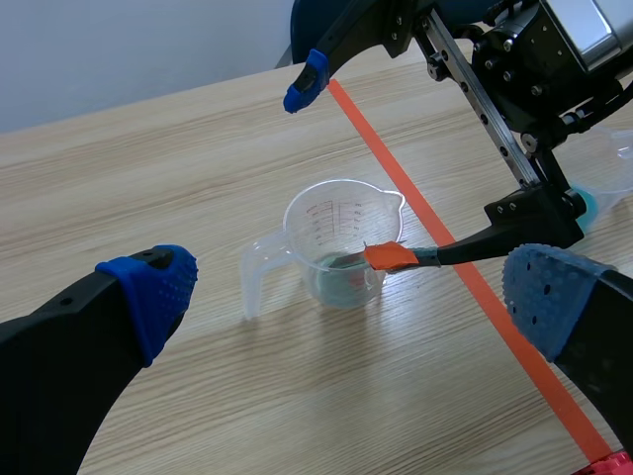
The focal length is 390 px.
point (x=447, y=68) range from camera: 0.218 m
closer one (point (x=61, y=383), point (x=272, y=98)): point (x=61, y=383)
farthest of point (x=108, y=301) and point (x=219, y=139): point (x=219, y=139)
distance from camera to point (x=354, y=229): 0.364 m
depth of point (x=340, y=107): 0.534 m
